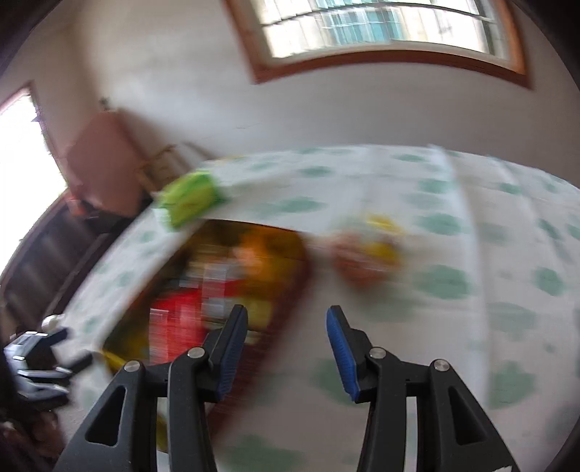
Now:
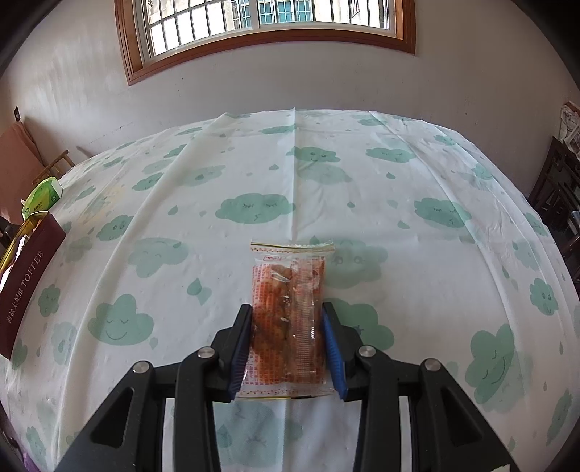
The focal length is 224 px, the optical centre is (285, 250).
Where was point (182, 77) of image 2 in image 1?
[318, 84]
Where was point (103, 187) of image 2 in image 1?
[340, 205]
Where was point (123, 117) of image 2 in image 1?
[244, 118]
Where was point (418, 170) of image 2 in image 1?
out of view
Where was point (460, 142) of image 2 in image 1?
out of view
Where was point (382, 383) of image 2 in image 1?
on the gripper
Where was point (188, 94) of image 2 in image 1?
[324, 103]
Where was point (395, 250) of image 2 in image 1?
out of view
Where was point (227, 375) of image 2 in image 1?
on the gripper
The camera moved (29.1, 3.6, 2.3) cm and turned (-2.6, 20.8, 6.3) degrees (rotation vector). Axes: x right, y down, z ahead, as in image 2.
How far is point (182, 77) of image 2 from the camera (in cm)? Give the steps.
In image 1: (318, 84)
Lens distortion: too large to triangulate
Estimated depth ≈ 80.6 cm
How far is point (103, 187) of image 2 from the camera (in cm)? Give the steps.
In image 1: (340, 205)
Lens distortion: too large to triangulate
Estimated depth ≈ 29.3 cm
